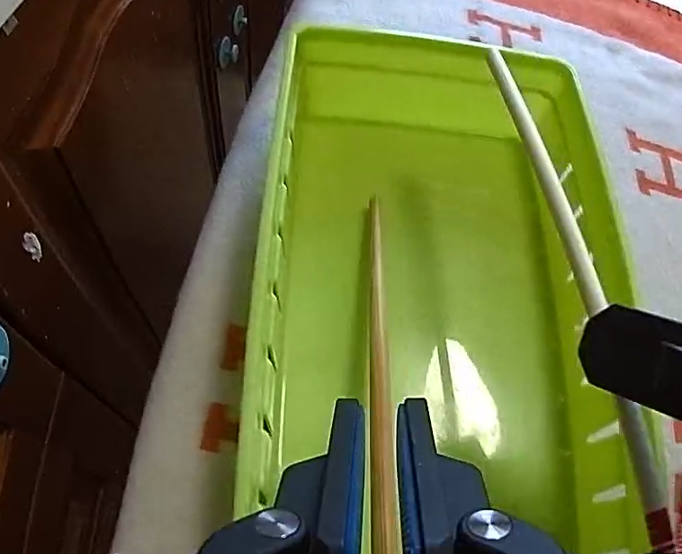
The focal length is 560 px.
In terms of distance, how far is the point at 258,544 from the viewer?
0.07 m

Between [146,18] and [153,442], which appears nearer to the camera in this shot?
[153,442]

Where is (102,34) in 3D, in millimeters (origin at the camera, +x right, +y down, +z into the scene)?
(-154, -154, 305)

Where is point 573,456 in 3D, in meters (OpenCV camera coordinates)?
(0.080, 0.062, 0.172)

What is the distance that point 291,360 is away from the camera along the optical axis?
18.1 centimetres

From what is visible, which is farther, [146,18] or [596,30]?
[146,18]

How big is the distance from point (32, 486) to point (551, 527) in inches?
11.92

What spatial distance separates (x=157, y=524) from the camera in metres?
0.16

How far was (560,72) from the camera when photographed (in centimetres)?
20.6

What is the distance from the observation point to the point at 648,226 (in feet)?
0.75

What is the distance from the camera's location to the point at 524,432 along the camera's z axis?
0.18m

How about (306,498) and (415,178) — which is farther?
(415,178)

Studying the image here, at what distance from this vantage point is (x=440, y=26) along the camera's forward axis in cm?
27.9

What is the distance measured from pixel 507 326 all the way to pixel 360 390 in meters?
0.06

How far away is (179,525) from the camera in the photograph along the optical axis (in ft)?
0.51

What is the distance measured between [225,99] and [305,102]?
0.43 m

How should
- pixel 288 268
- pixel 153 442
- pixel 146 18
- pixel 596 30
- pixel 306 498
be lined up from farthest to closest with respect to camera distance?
pixel 146 18, pixel 596 30, pixel 288 268, pixel 153 442, pixel 306 498

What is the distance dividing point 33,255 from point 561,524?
28.9 centimetres

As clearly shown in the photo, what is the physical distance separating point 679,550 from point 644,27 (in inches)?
12.86

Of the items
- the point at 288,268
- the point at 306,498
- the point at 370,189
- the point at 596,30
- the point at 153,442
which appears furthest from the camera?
the point at 596,30

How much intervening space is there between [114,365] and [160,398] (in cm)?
28.2

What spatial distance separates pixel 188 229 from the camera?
58.4cm

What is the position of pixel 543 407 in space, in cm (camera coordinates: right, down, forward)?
(7.1, 4.6, 18.2)
